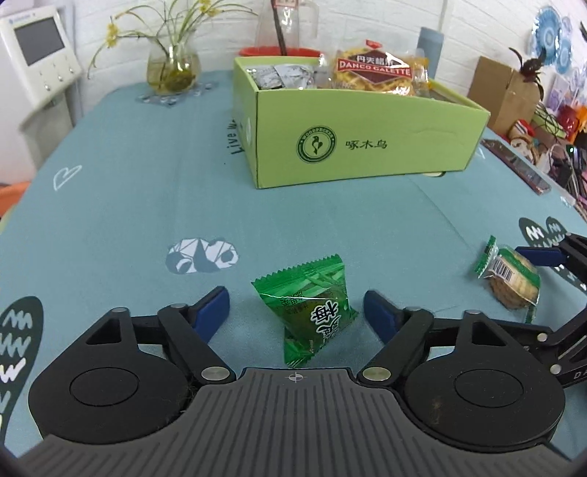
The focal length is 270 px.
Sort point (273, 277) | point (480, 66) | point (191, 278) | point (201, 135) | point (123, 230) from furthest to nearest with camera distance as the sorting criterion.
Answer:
1. point (480, 66)
2. point (201, 135)
3. point (123, 230)
4. point (191, 278)
5. point (273, 277)

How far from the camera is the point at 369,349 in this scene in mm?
149

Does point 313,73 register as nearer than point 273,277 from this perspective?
No

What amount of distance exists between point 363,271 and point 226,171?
0.534 feet

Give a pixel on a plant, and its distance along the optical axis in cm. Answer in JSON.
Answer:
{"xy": [172, 70], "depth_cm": 40.5}

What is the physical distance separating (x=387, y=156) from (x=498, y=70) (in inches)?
31.20

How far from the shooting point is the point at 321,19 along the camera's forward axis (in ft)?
1.701

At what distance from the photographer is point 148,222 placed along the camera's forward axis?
8.01 inches

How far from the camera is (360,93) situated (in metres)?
0.200

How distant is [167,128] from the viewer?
1.065 ft

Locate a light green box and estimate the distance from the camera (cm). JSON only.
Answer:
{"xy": [363, 141], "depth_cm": 23.9}

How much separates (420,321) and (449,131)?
255 mm

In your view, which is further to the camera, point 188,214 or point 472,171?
point 472,171

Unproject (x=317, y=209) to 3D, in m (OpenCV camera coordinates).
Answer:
(0.016, -0.018, 0.232)

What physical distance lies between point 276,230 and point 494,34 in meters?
1.050

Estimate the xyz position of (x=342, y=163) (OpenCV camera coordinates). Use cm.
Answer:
(4.0, -6.3, 25.0)

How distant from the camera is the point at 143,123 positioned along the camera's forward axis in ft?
1.111

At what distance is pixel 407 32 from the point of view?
573 millimetres

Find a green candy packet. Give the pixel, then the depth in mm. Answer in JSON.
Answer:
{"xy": [306, 310], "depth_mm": 120}

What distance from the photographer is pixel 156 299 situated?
158mm

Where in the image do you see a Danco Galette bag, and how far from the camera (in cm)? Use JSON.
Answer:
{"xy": [374, 72], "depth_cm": 24.4}
